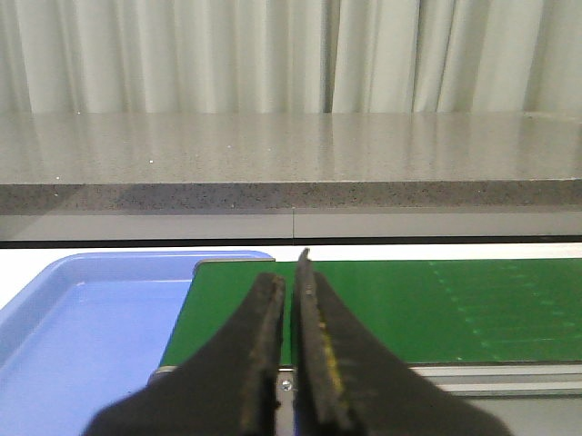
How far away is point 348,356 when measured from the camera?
0.239 feet

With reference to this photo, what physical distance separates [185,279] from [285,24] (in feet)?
2.301

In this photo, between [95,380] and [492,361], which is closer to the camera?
[492,361]

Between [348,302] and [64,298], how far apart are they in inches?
12.92

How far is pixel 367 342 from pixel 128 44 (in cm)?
110.1

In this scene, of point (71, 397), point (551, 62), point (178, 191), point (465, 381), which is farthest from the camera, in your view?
point (551, 62)

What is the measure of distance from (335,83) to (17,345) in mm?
849

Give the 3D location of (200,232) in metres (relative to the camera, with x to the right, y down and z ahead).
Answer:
(-0.129, 0.048, 0.628)

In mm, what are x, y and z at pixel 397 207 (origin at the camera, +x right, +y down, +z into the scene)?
(145, 13, 610)

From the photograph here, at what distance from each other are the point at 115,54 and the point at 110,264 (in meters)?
0.690

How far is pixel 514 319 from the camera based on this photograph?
0.344 metres

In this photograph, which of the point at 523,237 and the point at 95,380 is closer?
the point at 95,380

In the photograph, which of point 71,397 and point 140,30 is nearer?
point 71,397

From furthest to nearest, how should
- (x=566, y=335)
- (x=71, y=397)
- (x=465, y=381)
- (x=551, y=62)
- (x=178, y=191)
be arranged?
(x=551, y=62), (x=178, y=191), (x=71, y=397), (x=566, y=335), (x=465, y=381)

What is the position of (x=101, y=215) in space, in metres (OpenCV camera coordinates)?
(-0.261, 0.025, 0.615)

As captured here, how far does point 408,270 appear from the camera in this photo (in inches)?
16.46

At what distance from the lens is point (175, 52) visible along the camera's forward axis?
3.421 feet

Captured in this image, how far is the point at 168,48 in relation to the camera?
1040 mm

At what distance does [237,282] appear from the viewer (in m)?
0.404

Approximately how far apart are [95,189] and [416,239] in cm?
44.5

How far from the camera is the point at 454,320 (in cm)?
34.3

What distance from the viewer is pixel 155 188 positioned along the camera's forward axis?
0.597m

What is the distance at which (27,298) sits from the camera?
45.2cm
